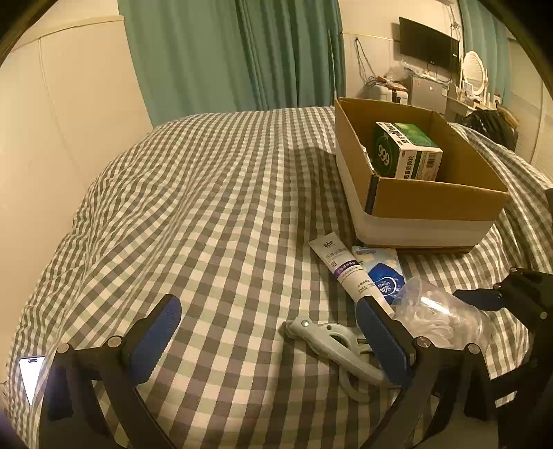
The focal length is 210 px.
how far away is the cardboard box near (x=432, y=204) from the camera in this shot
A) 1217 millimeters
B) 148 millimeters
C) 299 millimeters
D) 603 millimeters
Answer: B
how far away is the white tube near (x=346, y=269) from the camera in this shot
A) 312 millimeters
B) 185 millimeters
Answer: B
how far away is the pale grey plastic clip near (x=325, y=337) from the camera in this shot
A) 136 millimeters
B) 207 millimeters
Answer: A
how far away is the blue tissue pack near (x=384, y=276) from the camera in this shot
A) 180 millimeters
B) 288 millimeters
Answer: A
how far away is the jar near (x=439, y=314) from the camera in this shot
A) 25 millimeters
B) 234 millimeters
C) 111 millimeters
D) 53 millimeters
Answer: C
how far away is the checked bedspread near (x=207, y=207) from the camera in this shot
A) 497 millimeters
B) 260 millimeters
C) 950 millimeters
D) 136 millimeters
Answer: B
